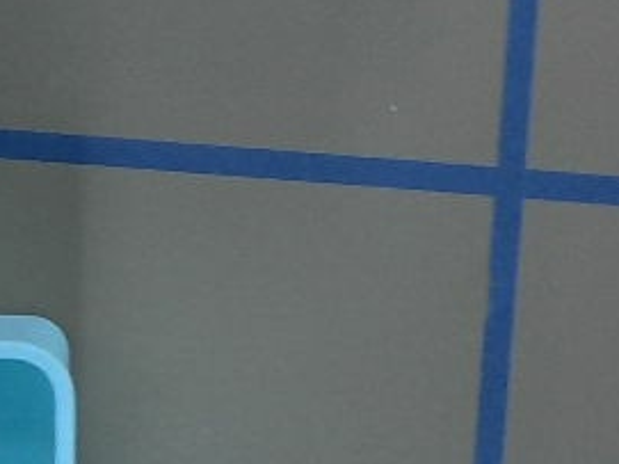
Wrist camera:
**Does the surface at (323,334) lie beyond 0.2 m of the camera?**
Yes.

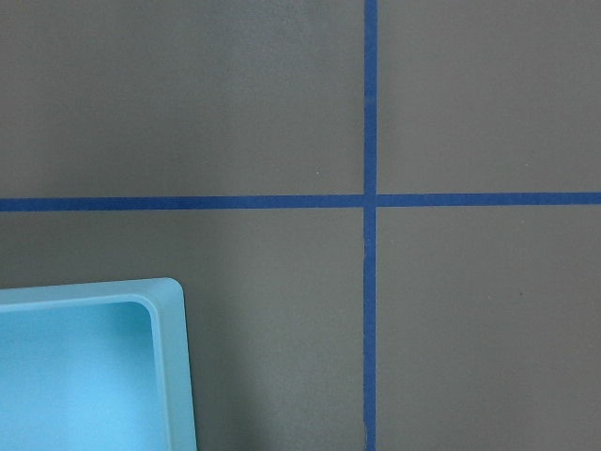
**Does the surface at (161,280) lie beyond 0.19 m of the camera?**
Yes.

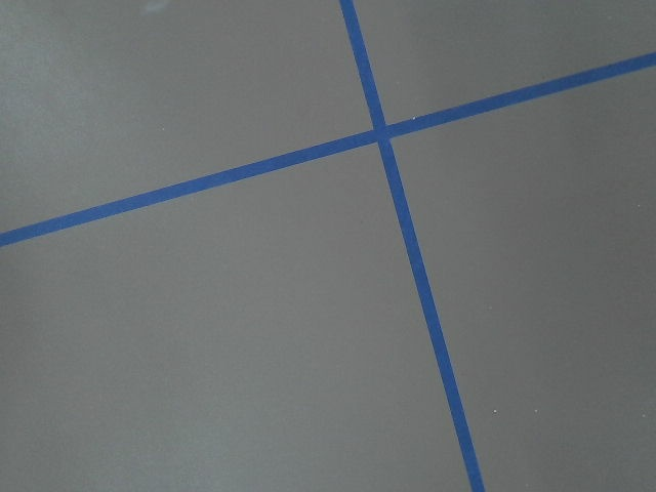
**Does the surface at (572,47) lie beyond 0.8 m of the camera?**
No.

